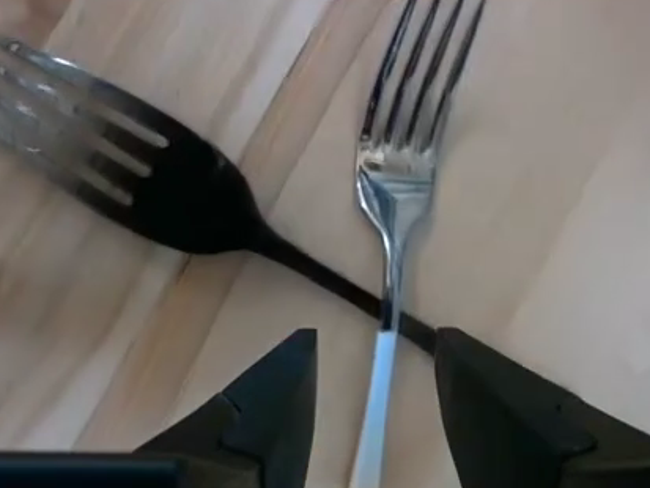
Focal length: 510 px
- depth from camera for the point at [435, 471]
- Approximately 5.4 in
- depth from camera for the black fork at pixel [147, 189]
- Approximately 4.2 in
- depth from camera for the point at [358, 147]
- Approximately 4.8 in
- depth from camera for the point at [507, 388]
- Approximately 3.0 in
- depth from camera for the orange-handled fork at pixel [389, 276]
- Approximately 5.0 in
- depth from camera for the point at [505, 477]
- Approximately 2.8 in
